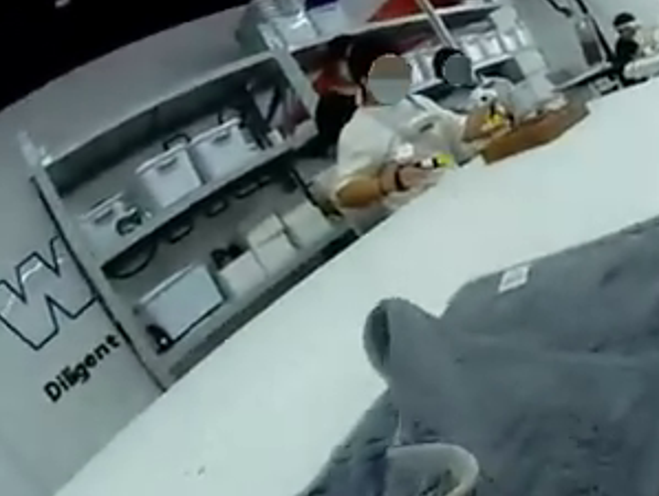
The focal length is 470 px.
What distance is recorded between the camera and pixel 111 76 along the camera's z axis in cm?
273.6

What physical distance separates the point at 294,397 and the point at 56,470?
237.1 cm

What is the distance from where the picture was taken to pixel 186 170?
86.95 inches

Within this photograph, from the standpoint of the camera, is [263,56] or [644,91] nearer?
[644,91]

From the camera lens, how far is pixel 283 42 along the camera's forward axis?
8.776 feet

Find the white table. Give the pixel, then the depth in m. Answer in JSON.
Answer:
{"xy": [181, 494], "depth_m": 0.435}

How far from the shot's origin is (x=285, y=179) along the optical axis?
323.7cm

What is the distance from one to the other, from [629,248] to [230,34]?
3.490 metres

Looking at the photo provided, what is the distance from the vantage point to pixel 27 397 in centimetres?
209.0

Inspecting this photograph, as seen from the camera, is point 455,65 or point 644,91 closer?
point 644,91

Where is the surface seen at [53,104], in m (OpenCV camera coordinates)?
(-1.772, -0.983, 2.517)

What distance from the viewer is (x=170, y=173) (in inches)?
84.81

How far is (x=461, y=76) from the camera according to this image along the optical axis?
250.3 centimetres

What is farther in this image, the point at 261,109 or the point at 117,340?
the point at 261,109

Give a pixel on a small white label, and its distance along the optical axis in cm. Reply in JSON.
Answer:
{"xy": [514, 276], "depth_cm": 42.6}

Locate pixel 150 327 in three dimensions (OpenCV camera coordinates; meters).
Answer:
(-0.951, 0.377, 2.320)

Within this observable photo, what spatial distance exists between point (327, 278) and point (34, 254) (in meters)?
2.112

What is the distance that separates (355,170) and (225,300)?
1.192 meters

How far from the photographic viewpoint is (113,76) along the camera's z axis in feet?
8.996
